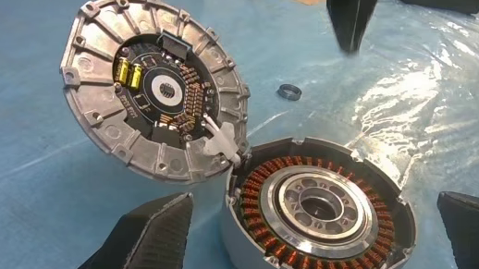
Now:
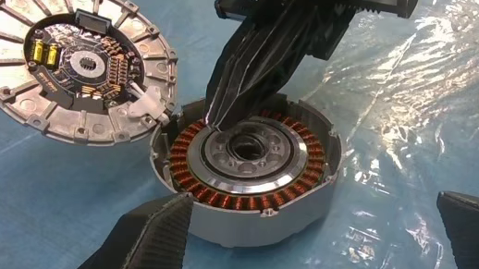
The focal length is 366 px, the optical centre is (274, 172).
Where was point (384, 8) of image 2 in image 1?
moved
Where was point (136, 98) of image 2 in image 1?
[211, 134]
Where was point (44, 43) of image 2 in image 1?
[129, 63]
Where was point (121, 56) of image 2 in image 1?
[197, 86]
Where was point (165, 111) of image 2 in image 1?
[237, 151]
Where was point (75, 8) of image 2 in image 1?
[161, 29]
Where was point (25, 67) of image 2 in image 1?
[112, 88]
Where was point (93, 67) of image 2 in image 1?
[172, 94]
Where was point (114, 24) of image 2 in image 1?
[194, 51]
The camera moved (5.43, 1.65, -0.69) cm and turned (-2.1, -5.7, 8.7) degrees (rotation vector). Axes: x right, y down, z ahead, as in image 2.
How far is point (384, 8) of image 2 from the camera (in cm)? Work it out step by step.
Match in image 1: it moved, so can't triangulate
Depth ≈ 15.2 cm
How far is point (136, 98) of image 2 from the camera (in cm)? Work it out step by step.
Match in image 1: (211, 134)
Lens distortion: small
With the camera's turn undone = (211, 134) rotated by (2.1, 5.7, -8.7) degrees = (242, 128)
Parallax in x = 242 - 136 = 106 px
Pixels from centre = 242 - 274 = -32 px
Depth = (focal length · move right - pixels from centre · move ahead) / parallax = (366 · 5.43 - (-32) · (-0.69)) / 106 = (1987.38 - 22.08) / 106 = 1965.3 / 106 = 18.5 cm
